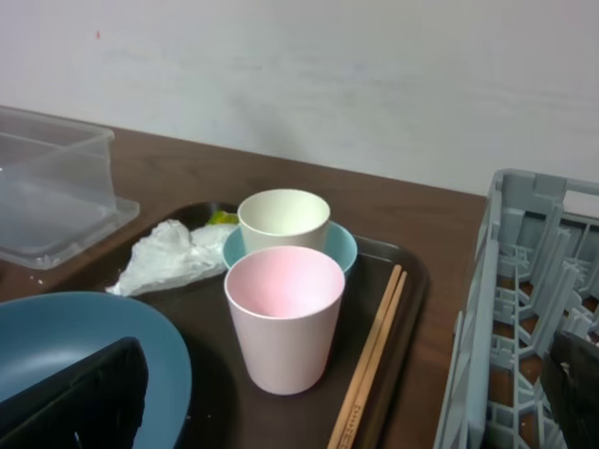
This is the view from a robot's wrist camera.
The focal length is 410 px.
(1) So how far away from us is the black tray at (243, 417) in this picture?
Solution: 266 millimetres, roughly.
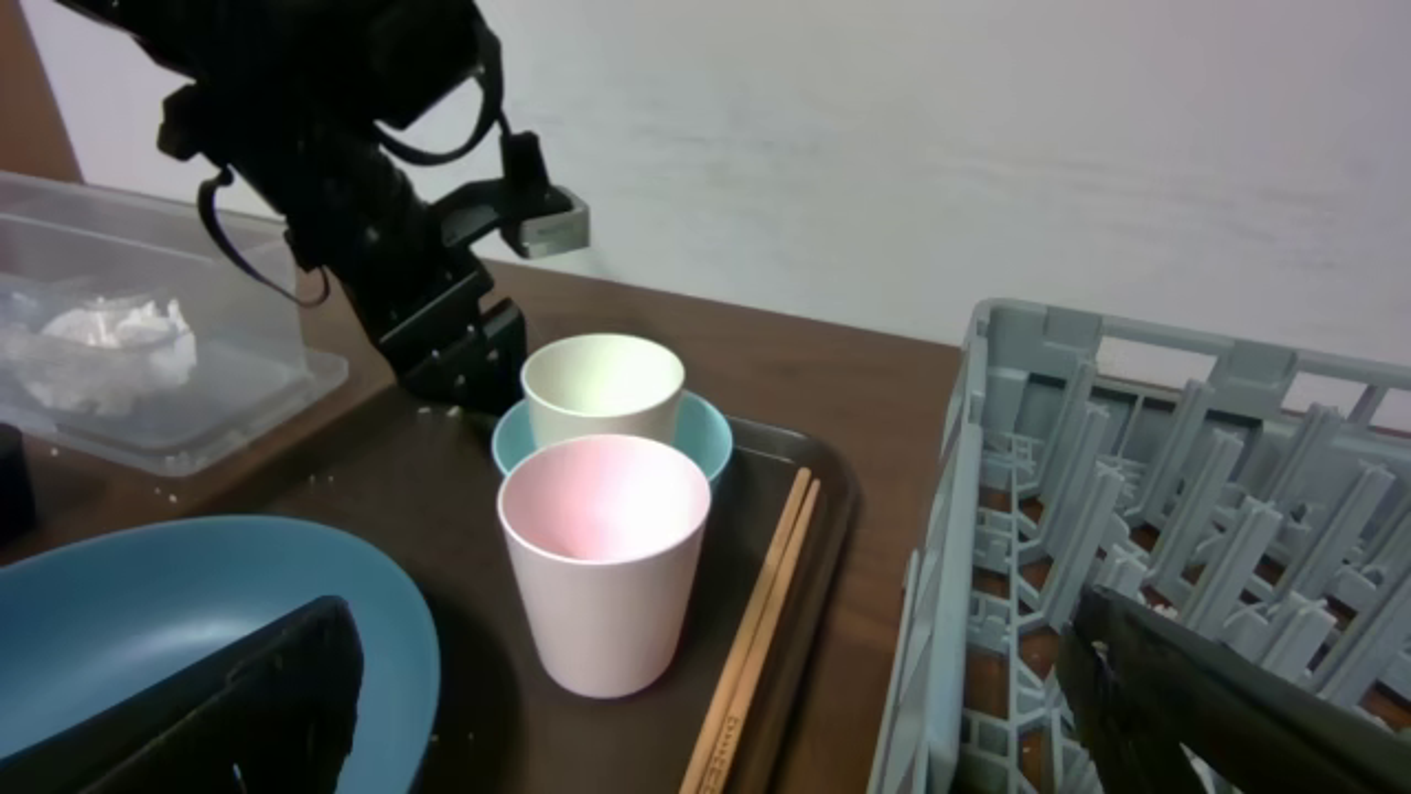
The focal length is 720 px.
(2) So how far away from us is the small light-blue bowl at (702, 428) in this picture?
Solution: 379 millimetres, roughly.
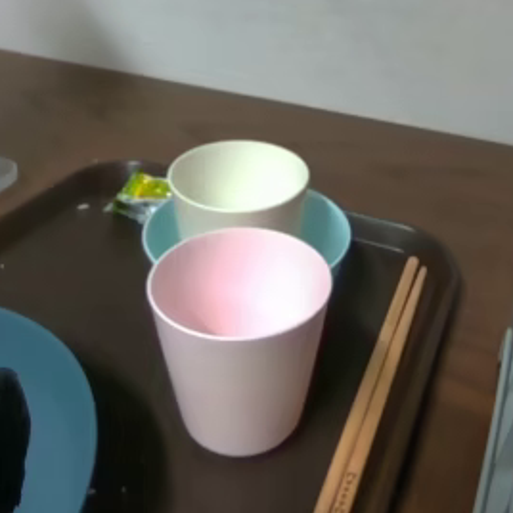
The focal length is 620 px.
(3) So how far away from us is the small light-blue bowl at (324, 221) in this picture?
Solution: 380 millimetres, roughly.
